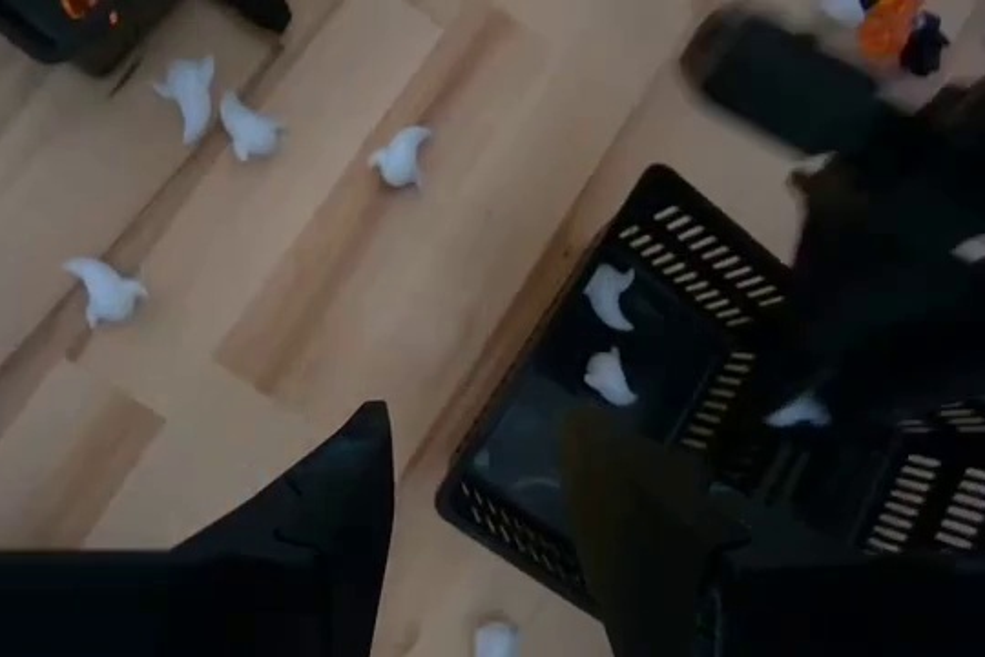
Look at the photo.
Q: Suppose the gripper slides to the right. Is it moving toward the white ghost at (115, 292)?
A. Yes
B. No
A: B
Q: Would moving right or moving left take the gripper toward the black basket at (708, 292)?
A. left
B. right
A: B
